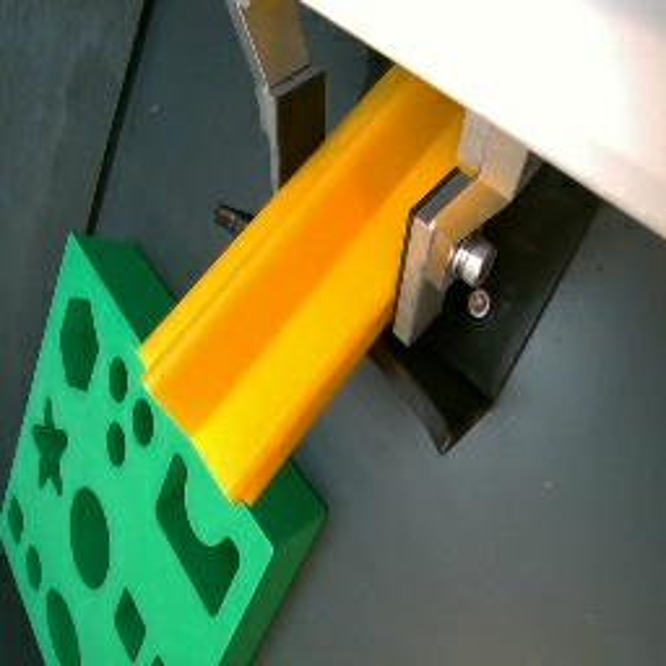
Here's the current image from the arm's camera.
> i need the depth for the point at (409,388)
It's about 14.4 centimetres away.
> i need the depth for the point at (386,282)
It's about 13.4 centimetres away.
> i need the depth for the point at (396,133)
It's about 14.8 centimetres away.
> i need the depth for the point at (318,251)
It's about 13.5 centimetres away.
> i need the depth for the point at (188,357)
It's about 12.0 centimetres away.
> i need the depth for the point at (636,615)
It's about 16.1 centimetres away.
